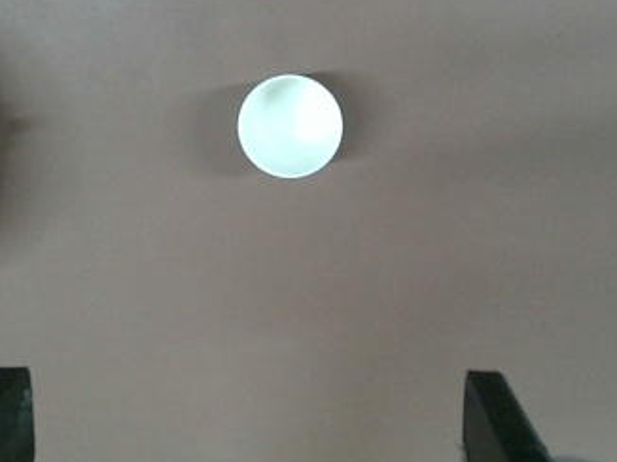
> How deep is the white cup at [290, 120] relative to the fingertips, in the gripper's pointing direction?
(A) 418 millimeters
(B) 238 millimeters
A
